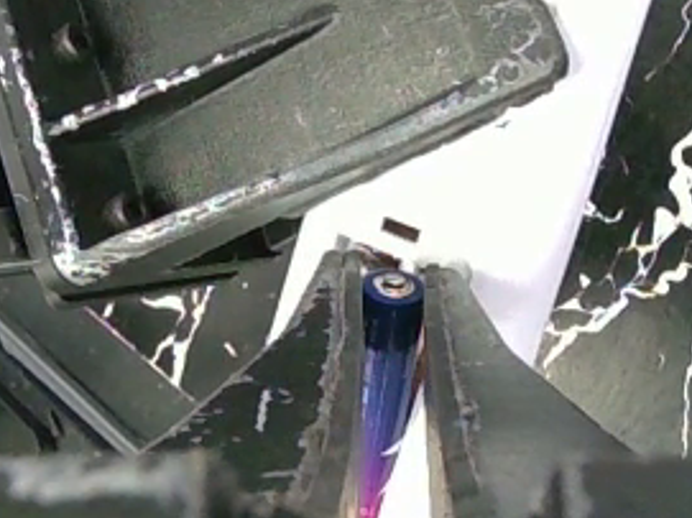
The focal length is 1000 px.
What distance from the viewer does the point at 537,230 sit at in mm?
147

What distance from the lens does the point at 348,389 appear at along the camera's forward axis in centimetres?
10.0

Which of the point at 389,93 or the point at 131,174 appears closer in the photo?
the point at 389,93

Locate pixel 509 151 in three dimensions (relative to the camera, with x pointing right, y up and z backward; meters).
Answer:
(0.024, 0.016, -0.147)

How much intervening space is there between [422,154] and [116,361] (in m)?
0.321

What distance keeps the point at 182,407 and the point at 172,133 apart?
275 millimetres

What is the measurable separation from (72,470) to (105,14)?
0.145 m

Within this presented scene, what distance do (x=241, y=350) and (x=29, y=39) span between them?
26.0 centimetres

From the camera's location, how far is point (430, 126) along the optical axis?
0.141 m

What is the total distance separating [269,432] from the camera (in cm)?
8.9

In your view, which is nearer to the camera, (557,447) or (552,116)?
(557,447)

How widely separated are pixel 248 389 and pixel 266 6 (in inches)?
2.94

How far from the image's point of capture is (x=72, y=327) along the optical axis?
457 millimetres

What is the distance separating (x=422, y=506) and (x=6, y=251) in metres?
0.076

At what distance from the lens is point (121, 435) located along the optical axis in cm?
43.9

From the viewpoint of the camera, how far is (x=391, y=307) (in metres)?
0.133

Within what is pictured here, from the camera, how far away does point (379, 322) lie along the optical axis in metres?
0.134

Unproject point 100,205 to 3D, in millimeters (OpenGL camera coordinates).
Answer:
(-38, 9, -160)

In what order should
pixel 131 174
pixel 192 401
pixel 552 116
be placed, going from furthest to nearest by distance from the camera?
pixel 192 401 > pixel 131 174 > pixel 552 116

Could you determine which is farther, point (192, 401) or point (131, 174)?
point (192, 401)

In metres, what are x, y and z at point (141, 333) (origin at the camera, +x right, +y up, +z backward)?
(-0.086, -0.031, -0.435)

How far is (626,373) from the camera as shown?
33.4cm

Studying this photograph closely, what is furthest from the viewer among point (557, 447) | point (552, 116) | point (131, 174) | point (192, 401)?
point (192, 401)
